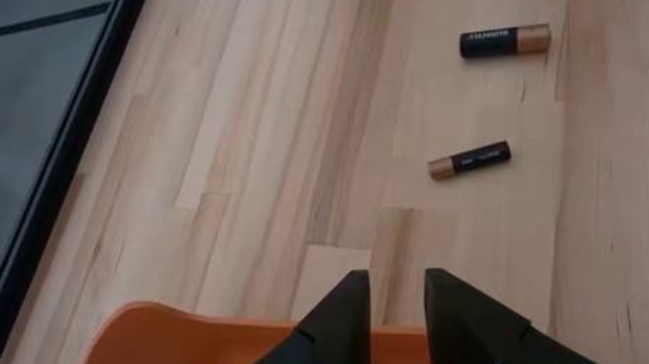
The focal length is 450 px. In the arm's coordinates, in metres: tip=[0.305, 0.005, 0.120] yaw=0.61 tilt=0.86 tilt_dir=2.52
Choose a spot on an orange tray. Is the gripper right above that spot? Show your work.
Orange tray: at (152, 347)
Going straight down, the gripper lands at: (466, 359)
Offset right in the image ≈ -0.142 m
Offset up in the image ≈ 0.005 m
Image right, in the arm's axes = (cos(yaw), sin(yaw)) = (cos(0.61), sin(0.61)) = (0.820, 0.573)
Image up, in the arm's axes = (-sin(yaw), cos(yaw)) = (-0.573, 0.820)
Move = offset right × image right + offset up × image up = -0.142 × (0.820, 0.573) + 0.005 × (-0.573, 0.820) = (-0.119, -0.077) m
Target = tip + move = (0.305, 0.005) + (-0.119, -0.077) = (0.186, -0.072) m
Length of the move = √((-0.119)² + (-0.077)²) = 0.142 m
Lined up (within 0.02 m)? 0.142 ≥ 0.02, so no
